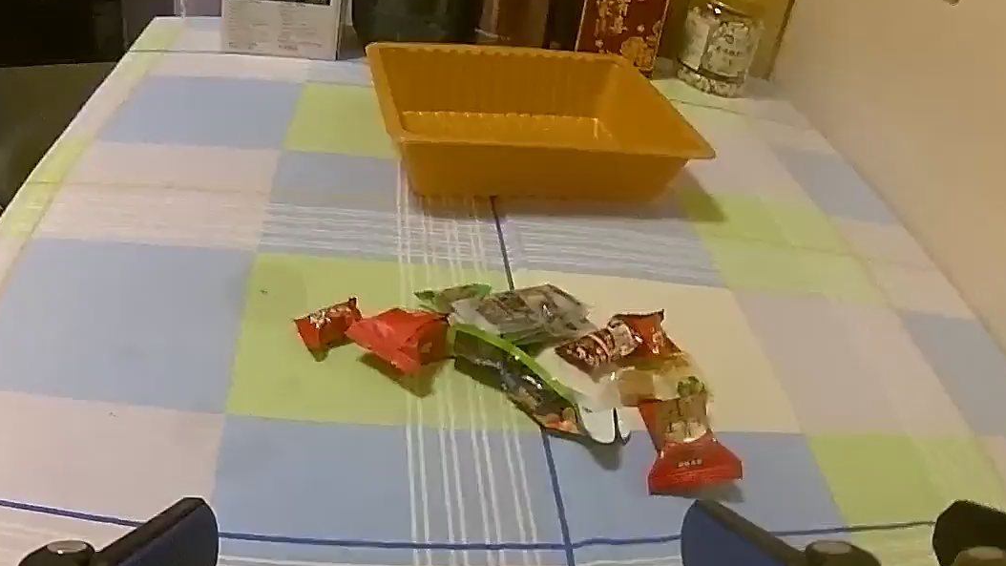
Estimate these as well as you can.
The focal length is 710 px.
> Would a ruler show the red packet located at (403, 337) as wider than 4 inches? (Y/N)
N
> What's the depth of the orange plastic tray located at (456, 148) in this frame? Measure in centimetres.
51.6
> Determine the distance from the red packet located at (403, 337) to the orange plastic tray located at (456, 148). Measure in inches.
7.2
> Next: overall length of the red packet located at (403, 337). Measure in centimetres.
5.6
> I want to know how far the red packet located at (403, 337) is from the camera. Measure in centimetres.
40.4
